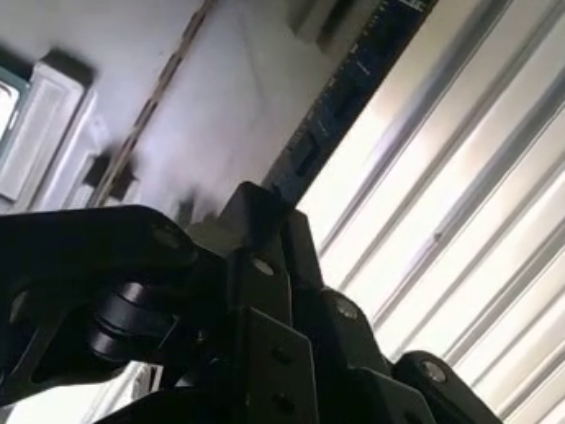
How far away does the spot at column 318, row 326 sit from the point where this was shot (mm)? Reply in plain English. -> Along the camera's viewing axis, the spot at column 318, row 326 is 117 millimetres out.
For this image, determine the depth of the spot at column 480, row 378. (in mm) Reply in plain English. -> In this image, the depth of the spot at column 480, row 378 is roughly 287 millimetres.
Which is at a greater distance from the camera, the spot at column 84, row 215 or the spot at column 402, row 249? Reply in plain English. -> Of the spot at column 84, row 215 and the spot at column 402, row 249, the more distant from the viewpoint is the spot at column 402, row 249.
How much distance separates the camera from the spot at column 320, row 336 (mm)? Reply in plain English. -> Seen from the camera, the spot at column 320, row 336 lies at a depth of 115 millimetres.
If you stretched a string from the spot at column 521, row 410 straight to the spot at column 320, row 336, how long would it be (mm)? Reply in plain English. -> In the real scene, the spot at column 521, row 410 and the spot at column 320, row 336 are separated by 219 millimetres, point to point.
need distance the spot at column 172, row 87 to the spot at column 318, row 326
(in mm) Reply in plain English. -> As the crow flies, the spot at column 172, row 87 to the spot at column 318, row 326 is 130 millimetres.
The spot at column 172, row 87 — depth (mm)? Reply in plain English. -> In this image, the depth of the spot at column 172, row 87 is roughly 221 millimetres.
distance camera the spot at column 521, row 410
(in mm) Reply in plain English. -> Measured from the camera, the spot at column 521, row 410 is 296 millimetres away.
